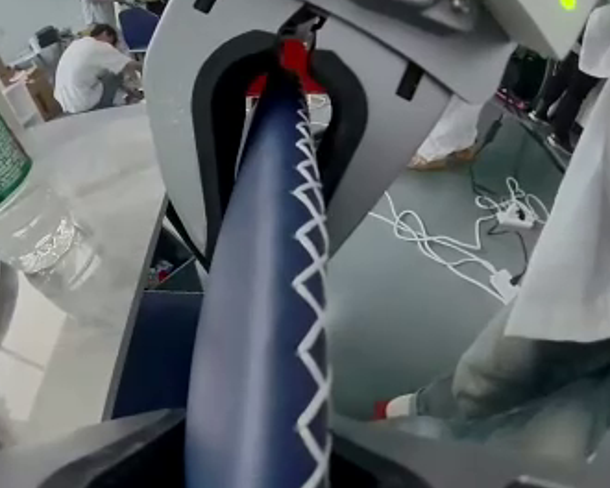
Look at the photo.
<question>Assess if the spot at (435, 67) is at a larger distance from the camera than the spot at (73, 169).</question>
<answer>Nope.</answer>
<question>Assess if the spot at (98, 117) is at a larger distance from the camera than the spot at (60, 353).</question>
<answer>Yep.</answer>
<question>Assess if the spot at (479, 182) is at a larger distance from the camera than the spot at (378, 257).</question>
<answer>Yep.</answer>
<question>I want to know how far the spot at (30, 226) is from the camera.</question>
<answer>12.2 centimetres.</answer>
